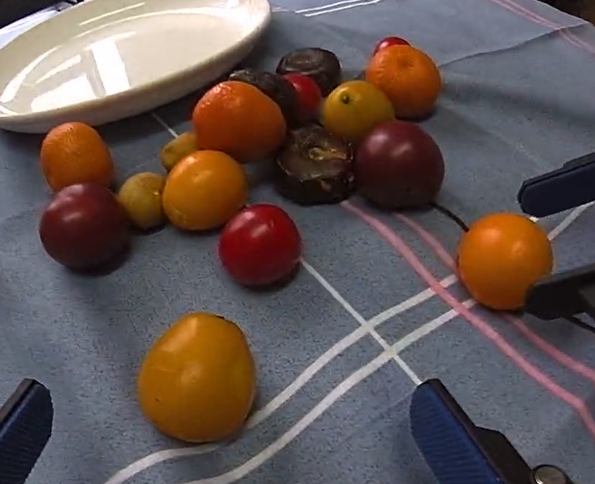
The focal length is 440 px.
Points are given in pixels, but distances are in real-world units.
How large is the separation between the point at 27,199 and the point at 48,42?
232mm

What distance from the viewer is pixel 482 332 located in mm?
157

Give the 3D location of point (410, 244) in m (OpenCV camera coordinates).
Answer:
(0.049, 0.001, 0.189)

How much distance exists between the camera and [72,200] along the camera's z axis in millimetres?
171

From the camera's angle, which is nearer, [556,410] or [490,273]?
[556,410]

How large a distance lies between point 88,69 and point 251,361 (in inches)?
11.91

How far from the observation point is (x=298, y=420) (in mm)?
138

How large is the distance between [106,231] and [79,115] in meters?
0.099

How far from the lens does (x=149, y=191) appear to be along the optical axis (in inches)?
7.58

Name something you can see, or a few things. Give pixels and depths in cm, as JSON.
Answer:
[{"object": "orange", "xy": [76, 156], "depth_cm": 19.7}, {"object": "bigger tomato", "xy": [259, 244], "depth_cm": 16.3}, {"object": "yellow fruit", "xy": [197, 376], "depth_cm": 12.0}, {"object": "white plate", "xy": [20, 116], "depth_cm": 22.1}, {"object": "dark plum", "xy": [83, 226], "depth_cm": 16.8}]

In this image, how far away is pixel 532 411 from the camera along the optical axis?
132 mm

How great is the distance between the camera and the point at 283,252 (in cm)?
16.5

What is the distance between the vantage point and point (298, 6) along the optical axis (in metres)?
0.403

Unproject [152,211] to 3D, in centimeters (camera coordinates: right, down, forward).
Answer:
(-6.5, -1.4, 19.3)

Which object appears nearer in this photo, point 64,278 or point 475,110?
point 64,278

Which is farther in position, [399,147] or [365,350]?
[399,147]

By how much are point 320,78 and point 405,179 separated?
0.379 feet

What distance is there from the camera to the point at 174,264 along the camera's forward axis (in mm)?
187
